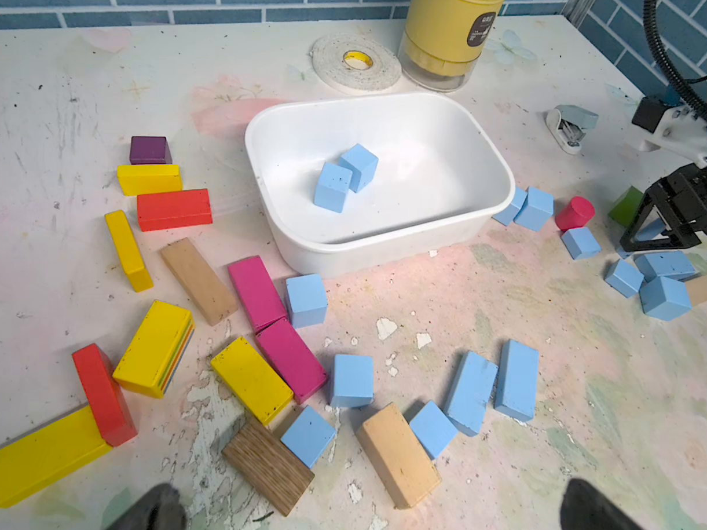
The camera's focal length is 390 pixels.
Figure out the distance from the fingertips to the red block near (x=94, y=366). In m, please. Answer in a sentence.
Distance is 0.24 m.

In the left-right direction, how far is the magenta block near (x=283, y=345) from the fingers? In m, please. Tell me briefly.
0.07 m left, approximately.

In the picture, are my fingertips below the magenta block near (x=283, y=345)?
Yes.

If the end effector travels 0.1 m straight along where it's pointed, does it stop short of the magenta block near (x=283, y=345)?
Yes.

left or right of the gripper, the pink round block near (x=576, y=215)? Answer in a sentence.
It's right for the pink round block near (x=576, y=215).

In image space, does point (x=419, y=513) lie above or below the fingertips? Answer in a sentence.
In the photo, point (x=419, y=513) is below the fingertips.

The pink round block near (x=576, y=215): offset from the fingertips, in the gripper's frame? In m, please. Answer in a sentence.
You'd move 0.23 m right, 0.06 m down and 0.35 m forward.

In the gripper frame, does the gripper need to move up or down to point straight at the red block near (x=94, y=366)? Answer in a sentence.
To aim directly at the red block near (x=94, y=366), the end effector must shift, in its own frame, down.

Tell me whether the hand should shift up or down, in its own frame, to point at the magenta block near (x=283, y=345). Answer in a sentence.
To aim directly at the magenta block near (x=283, y=345), the end effector must shift, in its own frame, down.

